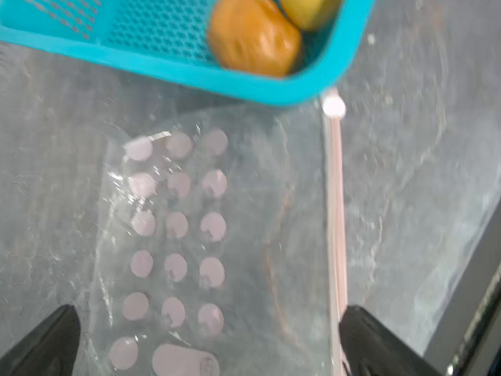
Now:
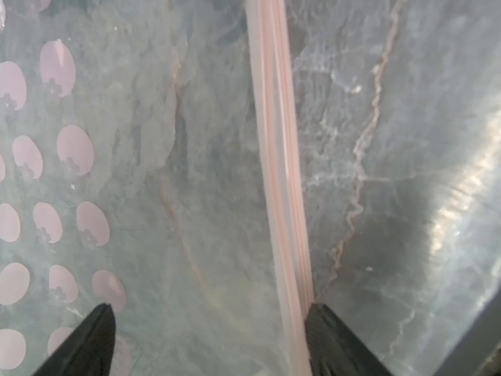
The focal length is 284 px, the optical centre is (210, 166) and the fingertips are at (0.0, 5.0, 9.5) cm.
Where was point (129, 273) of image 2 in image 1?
[230, 307]
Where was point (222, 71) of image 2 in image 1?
[311, 205]
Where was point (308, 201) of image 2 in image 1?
[348, 273]
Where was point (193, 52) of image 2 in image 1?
[296, 193]
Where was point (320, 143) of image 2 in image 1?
[355, 246]
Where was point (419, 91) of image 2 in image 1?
[398, 233]
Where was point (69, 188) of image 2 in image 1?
[200, 248]
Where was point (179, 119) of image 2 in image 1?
[283, 222]
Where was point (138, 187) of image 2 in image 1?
[250, 254]
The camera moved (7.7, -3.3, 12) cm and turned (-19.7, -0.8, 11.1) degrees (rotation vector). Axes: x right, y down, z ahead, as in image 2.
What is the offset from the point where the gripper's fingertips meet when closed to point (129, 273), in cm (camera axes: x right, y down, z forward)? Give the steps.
Same point in image 1: (230, 307)
Lens distortion: small
Without the rotation = (230, 307) rotated by (19.7, 0.8, -11.1) degrees = (247, 194)
Parallax in x = 247 - 129 = 118 px
Pixels from centre = 247 - 210 = 37 px
Depth = (focal length * move right - pixels from centre * move ahead) / parallax = (284 * 7.7 - 37 * 12) / 118 = (2186.8 - 444) / 118 = 1742.8 / 118 = 14.8 cm
Right of the camera ≈ -4.2 cm
Down from the camera ≈ 5.2 cm
From the fingertips = (right, down, depth) - fingertips = (-4.2, 5.2, 14.8) - (0.0, 5.0, 9.5) = (-4.2, 0.2, 5.3) cm
Between the fingers? no
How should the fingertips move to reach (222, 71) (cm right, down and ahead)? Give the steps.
Same point in image 1: (311, 205)
Lens distortion: small
Without the rotation = (311, 205) rotated by (19.7, 0.8, -11.1) degrees = (314, 85)
Parallax in x = 314 - 222 = 92 px
Pixels from centre = 314 - 210 = 104 px
Depth = (focal length * move right - pixels from centre * move ahead) / parallax = (284 * 7.7 - 104 * 12) / 92 = (2186.8 - 1248) / 92 = 938.8 / 92 = 10.2 cm
Right of the camera ≈ 0.4 cm
Down from the camera ≈ -3.2 cm
From the fingertips = (right, down, depth) - fingertips = (0.4, -3.2, 10.2) - (0.0, 5.0, 9.5) = (0.4, -8.2, 0.7) cm
Between the fingers? no
